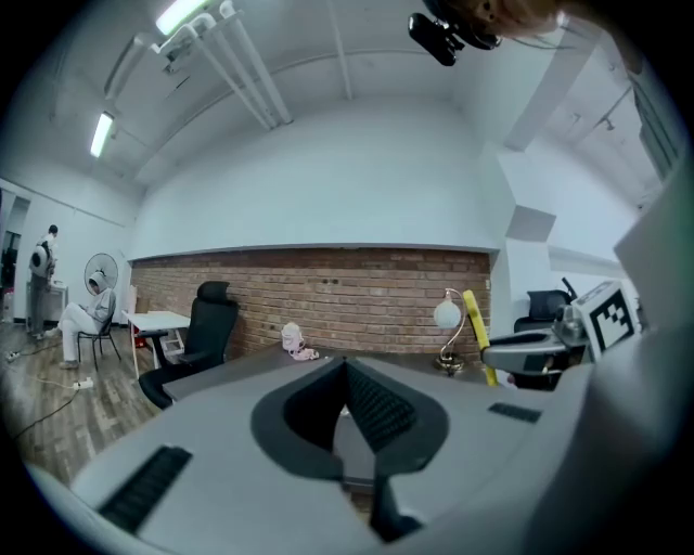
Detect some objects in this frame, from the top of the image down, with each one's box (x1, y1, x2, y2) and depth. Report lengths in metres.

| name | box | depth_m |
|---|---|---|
| black office chair | [138, 282, 239, 409] | 1.026 |
| pink plush toy | [281, 322, 319, 361] | 0.890 |

